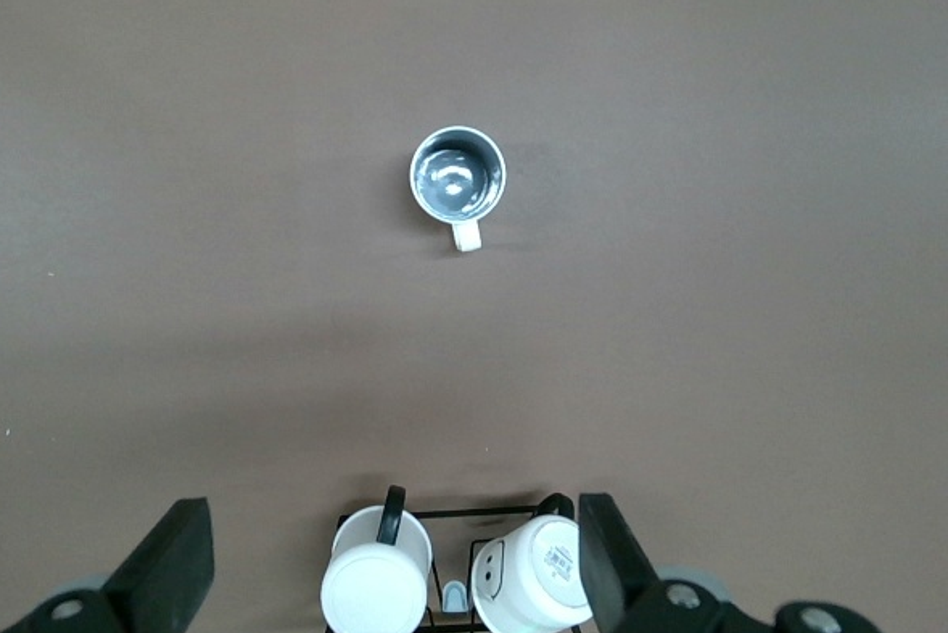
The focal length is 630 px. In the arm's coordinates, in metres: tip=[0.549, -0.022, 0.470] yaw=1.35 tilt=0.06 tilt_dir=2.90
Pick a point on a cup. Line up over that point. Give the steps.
Cup: pixel (374, 583)
Where the gripper would land: (421, 311)
Gap right in the picture: about -0.039 m
Gap up in the picture: about -0.209 m
Picture right, in the arm's axes = (cos(yaw), sin(yaw)) = (cos(1.35), sin(1.35)) = (0.219, 0.976)
Picture up, in the arm's axes = (-sin(yaw), cos(yaw)) = (-0.976, 0.219)
Move = gap right * picture right + gap up * picture up = -0.039 * (0.219, 0.976) + (-0.209) * (-0.976, 0.219) = (0.195, -0.084) m
New position = tip + move = (0.549, -0.022) + (0.195, -0.084) = (0.744, -0.106) m
Length of the move = sqrt(0.195^2 + (-0.084)^2) = 0.212 m
Lined up already (within 0.02 m)? 0.212 >= 0.02, so no
